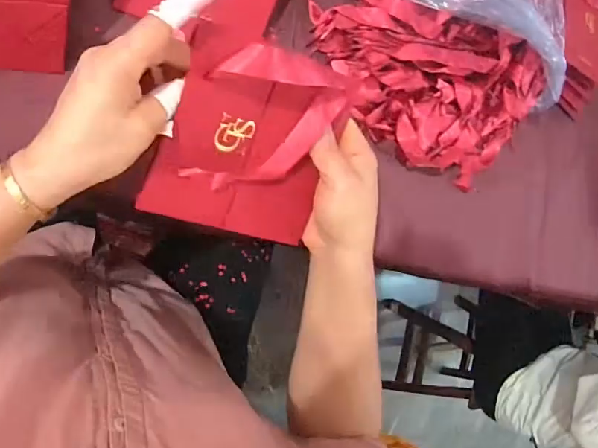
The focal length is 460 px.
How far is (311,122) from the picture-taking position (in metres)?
0.327

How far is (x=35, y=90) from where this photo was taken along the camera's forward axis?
0.311 m

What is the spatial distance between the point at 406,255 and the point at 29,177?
15.78 inches

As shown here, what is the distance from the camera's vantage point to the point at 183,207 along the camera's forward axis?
307mm

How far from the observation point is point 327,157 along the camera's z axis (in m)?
0.324

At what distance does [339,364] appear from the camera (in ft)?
1.216

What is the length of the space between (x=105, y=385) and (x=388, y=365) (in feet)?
4.519

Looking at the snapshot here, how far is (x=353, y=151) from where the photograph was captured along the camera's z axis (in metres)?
0.344

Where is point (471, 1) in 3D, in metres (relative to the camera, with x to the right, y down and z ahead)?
(0.202, -0.224, 0.429)

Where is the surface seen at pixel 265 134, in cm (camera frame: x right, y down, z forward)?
(-2.4, -6.4, 32.3)

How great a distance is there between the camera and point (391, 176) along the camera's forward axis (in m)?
0.500

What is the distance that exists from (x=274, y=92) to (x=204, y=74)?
0.191 ft

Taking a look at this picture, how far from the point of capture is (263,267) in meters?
0.638

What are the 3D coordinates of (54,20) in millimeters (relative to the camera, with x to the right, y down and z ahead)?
(-180, -154, 284)

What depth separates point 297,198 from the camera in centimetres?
34.9
